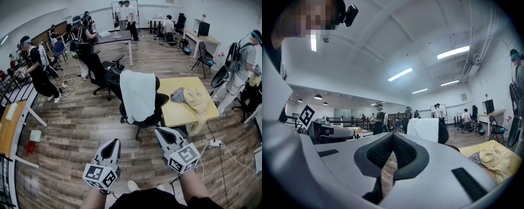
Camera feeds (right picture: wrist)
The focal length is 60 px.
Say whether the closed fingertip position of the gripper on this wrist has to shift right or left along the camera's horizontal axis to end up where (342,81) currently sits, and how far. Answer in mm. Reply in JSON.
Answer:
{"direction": "left", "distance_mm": 2981}

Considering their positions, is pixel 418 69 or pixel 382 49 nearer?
pixel 382 49

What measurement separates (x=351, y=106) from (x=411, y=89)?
7.271m

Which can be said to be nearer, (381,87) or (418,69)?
(418,69)

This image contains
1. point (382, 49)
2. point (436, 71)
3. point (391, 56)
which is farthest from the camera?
point (436, 71)

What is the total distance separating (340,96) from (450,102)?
35.537ft

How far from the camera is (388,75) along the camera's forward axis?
3.941 meters

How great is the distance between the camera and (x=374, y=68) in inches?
126.99

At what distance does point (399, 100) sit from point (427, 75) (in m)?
3.408

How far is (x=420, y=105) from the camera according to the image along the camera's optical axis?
229.09 inches

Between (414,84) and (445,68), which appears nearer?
(445,68)

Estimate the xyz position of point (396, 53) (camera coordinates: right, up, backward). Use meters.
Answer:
(0.166, 2.305, -2.422)

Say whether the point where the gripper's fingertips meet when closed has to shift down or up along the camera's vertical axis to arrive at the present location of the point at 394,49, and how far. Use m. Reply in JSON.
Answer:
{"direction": "up", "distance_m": 2.410}

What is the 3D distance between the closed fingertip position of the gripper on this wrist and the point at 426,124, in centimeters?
33.7

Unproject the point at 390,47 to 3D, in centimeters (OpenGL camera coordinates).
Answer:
(-12.7, 238.8, -212.0)

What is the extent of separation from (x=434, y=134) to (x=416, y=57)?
136.55 inches

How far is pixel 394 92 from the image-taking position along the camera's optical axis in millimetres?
5831

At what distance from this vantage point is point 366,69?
323.9cm

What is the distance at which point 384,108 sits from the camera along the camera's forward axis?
23.091 feet

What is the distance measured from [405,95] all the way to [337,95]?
7.809 metres

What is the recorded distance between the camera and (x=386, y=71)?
139.75 inches

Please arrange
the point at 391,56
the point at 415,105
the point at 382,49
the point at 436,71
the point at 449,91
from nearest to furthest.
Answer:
the point at 382,49
the point at 391,56
the point at 436,71
the point at 449,91
the point at 415,105

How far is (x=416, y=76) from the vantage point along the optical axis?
403.4cm

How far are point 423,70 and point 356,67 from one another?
13.159 feet

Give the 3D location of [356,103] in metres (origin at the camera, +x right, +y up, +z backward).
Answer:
(-4.762, 0.006, -7.295)

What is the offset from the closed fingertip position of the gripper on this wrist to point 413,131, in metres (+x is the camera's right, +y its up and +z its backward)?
(0.150, -0.145, -0.287)

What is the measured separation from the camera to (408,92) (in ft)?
21.334
